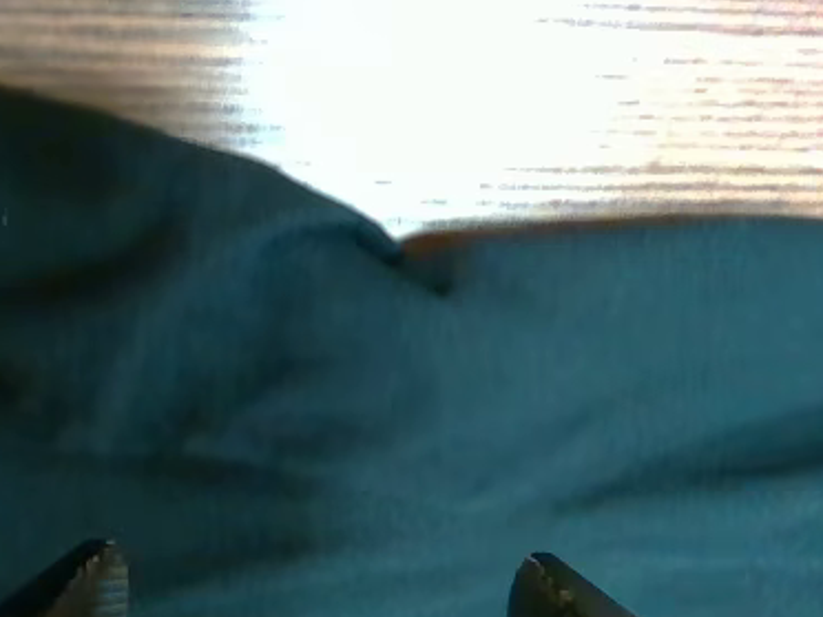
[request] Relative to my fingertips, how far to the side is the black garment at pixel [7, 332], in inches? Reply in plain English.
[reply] I need to move sideways to line up with the black garment at pixel [7, 332], and the move is 2.8 inches left.
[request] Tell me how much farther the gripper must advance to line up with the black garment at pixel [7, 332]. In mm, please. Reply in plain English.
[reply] In the pointing direction, the distance still to close between the jaws and the black garment at pixel [7, 332] is 72 millimetres.
